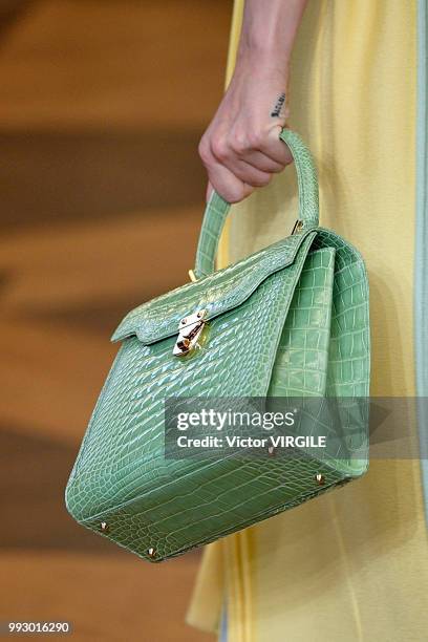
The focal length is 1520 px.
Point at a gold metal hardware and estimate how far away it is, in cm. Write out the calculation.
Position in the image: (189, 333)
Opposite edges: (177, 356), (200, 309)
Span in the image = sqrt((200 - 177)^2 + (356 - 309)^2) = 52 px
True span ≈ 4.3 cm
Distance = focal length * true span / span in the image = 1520 * 4.3 / 52 = 125.7 cm
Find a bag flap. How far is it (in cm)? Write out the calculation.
Position in the image: (210, 293)
Opposite edges: (111, 339), (315, 234)
Span in the image = sqrt((315 - 111)^2 + (339 - 234)^2) = 229 px
True span ≈ 19.6 cm
Distance = focal length * true span / span in the image = 1520 * 19.6 / 229 = 130.1 cm
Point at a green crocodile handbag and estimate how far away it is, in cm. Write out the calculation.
Position in the image: (239, 356)
Opposite edges: (116, 541), (330, 233)
Span in the image = sqrt((330 - 116)^2 + (541 - 233)^2) = 375 px
True span ≈ 30.9 cm
Distance = focal length * true span / span in the image = 1520 * 30.9 / 375 = 125.2 cm
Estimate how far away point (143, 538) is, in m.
1.33
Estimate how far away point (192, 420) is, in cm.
122.5
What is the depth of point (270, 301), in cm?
122.5
